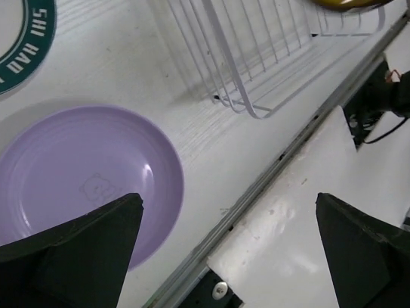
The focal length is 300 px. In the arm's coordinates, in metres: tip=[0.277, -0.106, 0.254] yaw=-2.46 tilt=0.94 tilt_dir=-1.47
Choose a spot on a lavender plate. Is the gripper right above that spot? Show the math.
Lavender plate: at (79, 179)
Going straight down, the gripper lands at: (108, 157)
Error right in the picture ≈ -0.033 m
Error up in the picture ≈ -0.021 m
Picture right, in the arm's axes = (cos(yaw), sin(yaw)) = (cos(-2.46), sin(-2.46)) = (-0.777, -0.630)
Picture up, in the arm's axes = (-sin(yaw), cos(yaw)) = (0.630, -0.777)
Move = error right × picture right + error up × picture up = -0.033 × (-0.777, -0.630) + (-0.021) × (0.630, -0.777) = (0.012, 0.037) m
Target = tip + move = (0.277, -0.106) + (0.012, 0.037) = (0.289, -0.069) m
Distance to move = √(0.012² + 0.037²) = 0.039 m
Lined up (within 0.02 m)? 0.039 ≥ 0.02, so no
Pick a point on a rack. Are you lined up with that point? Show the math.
Rack: at (251, 49)
Going straight down, the gripper lands at: (108, 157)
Error right in the picture ≈ 0.216 m
Error up in the picture ≈ 0.147 m
Picture right, in the arm's axes = (cos(yaw), sin(yaw)) = (cos(-2.46), sin(-2.46)) = (-0.777, -0.630)
Picture up, in the arm's axes = (-sin(yaw), cos(yaw)) = (0.630, -0.777)
Move = error right × picture right + error up × picture up = 0.216 × (-0.777, -0.630) + 0.147 × (0.630, -0.777) = (-0.075, -0.250) m
Target = tip + move = (0.277, -0.106) + (-0.075, -0.250) = (0.202, -0.356) m
Distance to move = √((-0.075)² + (-0.250)²) = 0.261 m
Lined up (within 0.02 m)? 0.261 ≥ 0.02, so no
